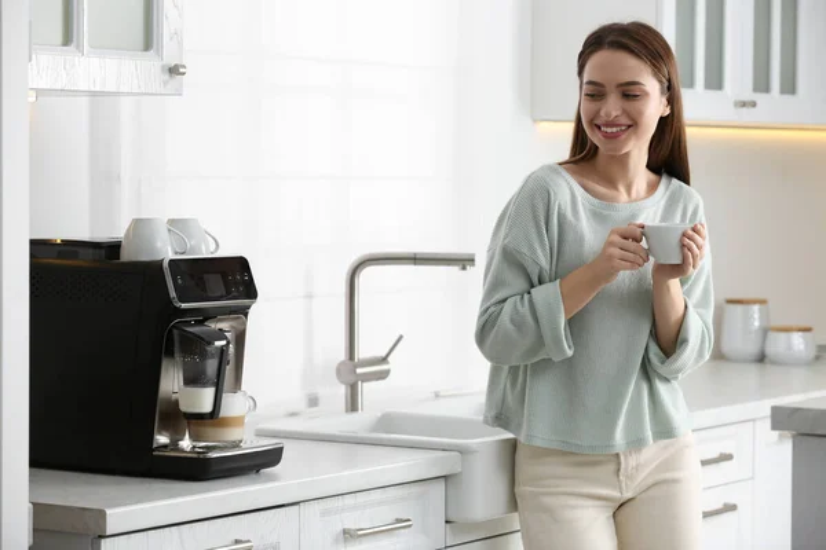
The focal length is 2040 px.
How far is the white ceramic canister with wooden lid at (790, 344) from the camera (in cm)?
563.2
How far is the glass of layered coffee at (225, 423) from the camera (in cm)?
305.0
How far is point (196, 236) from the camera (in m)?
3.226
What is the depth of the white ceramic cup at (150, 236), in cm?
306.1
